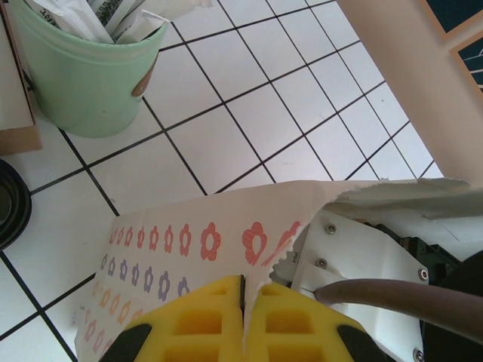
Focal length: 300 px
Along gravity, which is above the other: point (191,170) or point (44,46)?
point (44,46)
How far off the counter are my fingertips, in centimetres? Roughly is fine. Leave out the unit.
25
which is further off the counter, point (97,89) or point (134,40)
point (134,40)
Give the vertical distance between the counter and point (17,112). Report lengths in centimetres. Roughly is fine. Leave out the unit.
3
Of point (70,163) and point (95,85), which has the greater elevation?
point (95,85)
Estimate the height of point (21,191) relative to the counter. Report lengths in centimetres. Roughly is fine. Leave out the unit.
3
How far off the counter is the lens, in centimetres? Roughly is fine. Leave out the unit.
34
